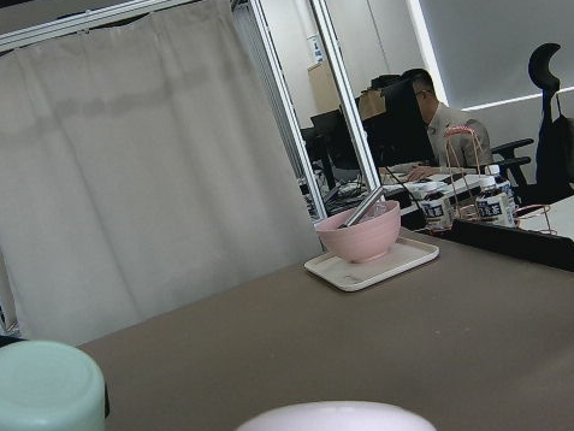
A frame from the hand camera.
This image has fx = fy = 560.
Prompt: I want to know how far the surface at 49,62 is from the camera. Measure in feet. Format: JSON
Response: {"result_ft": 6.1}

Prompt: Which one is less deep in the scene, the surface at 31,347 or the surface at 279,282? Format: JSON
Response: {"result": "surface at 31,347"}

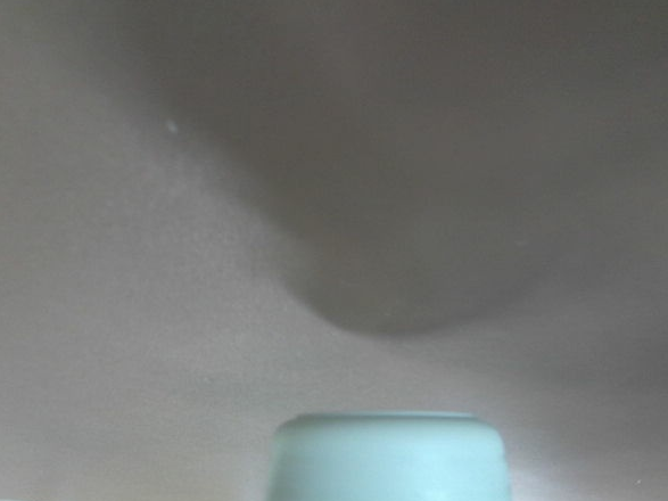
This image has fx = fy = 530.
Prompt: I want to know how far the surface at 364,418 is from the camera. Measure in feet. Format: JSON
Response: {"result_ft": 0.4}

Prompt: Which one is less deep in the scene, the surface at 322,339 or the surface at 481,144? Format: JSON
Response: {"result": "surface at 481,144"}

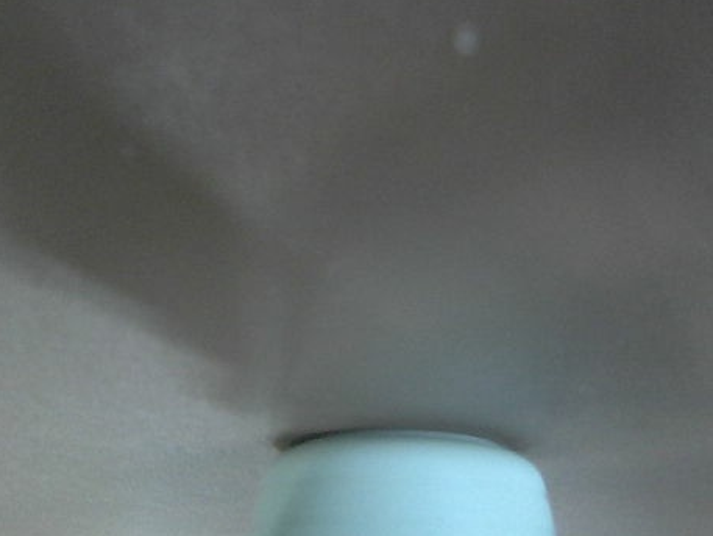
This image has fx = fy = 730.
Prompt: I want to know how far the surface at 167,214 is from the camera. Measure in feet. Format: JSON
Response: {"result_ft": 0.2}

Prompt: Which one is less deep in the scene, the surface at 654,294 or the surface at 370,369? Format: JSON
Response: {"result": "surface at 654,294"}

